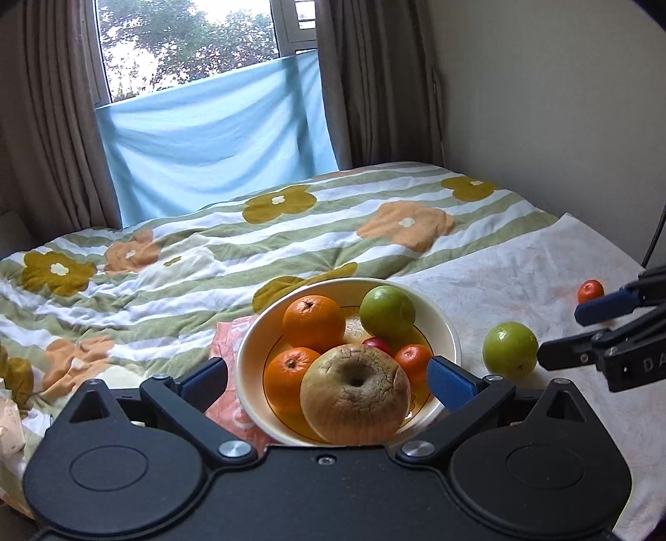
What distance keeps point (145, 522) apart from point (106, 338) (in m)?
0.842

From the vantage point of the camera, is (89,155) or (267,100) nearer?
(89,155)

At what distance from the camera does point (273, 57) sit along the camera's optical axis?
1189 millimetres

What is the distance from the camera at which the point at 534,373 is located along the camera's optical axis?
242 mm

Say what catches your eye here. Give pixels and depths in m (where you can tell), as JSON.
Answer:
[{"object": "window", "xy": [186, 42]}, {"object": "bowl", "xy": [250, 353], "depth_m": 0.287}, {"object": "green apple", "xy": [387, 313], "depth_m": 0.278}, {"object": "orange cloth", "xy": [226, 345], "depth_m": 0.325}, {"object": "floral quilt", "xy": [167, 249], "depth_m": 0.947}, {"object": "small tangerine", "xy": [411, 361], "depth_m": 0.245}]

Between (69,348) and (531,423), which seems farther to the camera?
(69,348)

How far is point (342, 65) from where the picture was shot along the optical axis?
116.3 centimetres

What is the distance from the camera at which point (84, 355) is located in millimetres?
611

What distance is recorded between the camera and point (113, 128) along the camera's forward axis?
1064 mm

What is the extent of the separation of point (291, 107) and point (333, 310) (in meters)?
1.400

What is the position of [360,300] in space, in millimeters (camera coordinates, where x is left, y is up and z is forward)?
(-38, -12, 343)

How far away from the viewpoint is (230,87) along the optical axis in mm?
1178

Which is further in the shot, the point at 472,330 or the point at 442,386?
the point at 472,330

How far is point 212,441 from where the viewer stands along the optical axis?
6.4 cm

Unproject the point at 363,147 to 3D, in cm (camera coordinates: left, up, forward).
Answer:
(-18.4, 71.2, 143.5)

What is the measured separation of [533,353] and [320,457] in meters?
0.243

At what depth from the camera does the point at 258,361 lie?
29.1cm

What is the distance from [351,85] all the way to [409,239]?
3.032 feet
